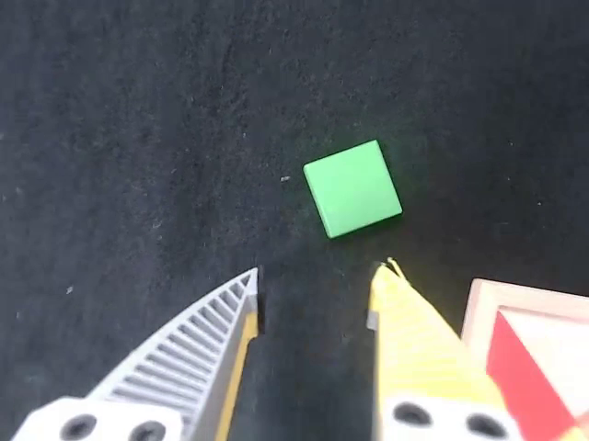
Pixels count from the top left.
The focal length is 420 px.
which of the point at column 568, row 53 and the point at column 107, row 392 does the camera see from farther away The point at column 568, row 53
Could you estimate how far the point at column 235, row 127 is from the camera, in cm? 19.1 cm
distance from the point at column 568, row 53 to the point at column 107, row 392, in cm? 22.8 cm
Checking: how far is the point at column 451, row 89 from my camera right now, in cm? 19.3 cm
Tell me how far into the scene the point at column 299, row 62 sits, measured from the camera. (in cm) 19.1 cm
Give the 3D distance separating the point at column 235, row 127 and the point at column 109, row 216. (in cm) 7.1 cm
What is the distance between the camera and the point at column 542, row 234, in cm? 19.7 cm
